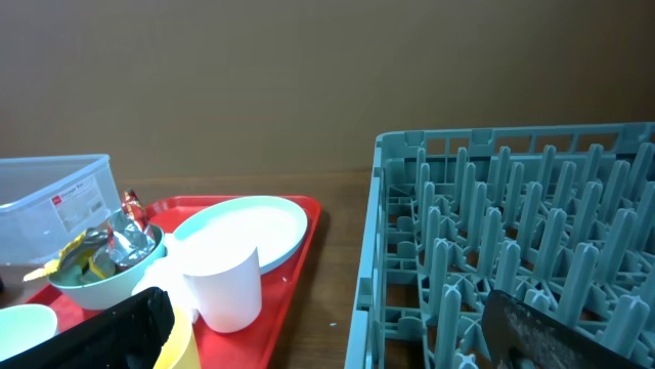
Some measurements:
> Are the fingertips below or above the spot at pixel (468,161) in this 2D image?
In the 2D image, the fingertips are below the spot at pixel (468,161).
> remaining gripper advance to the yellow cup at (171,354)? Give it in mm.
The yellow cup at (171,354): 75 mm.
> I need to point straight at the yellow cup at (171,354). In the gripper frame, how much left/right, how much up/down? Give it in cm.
It's 9.9 cm to the left and 11.6 cm down in the gripper's frame.
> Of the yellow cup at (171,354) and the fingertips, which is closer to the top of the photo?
The fingertips are nearer the top of the photo than the yellow cup at (171,354).
